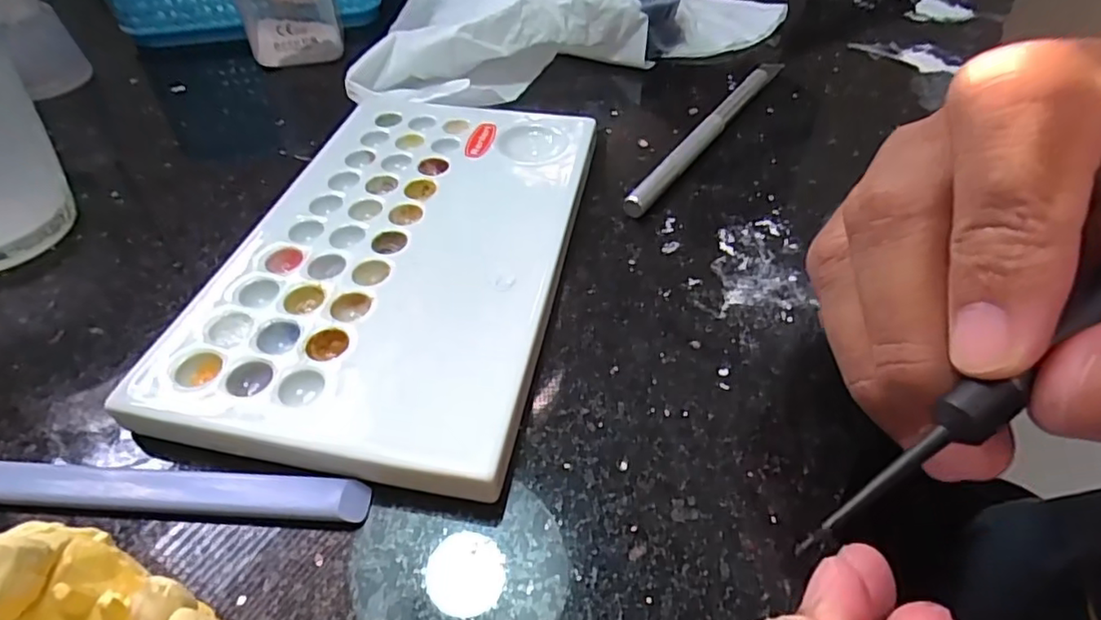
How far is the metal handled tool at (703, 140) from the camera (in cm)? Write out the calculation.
Edges: (626, 214), (777, 64)
True size across the view ≈ 8.4 cm
Size in pixels = √((777 - 626)² + (214 - 64)²) = 213 px
Focal length ≈ 610 px
Distance from the camera = focal length × true size / size in pixels = 610 × 8.4 / 213 = 24.1 cm
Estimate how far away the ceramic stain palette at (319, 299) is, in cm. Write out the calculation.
Edges: (104, 402), (504, 482)
True size across the view ≈ 12.6 cm
Size in pixels = √((504 - 104)² + (482 - 402)²) = 408 px
Distance from the camera = focal length × true size / size in pixels = 610 × 12.6 / 408 = 18.8 cm
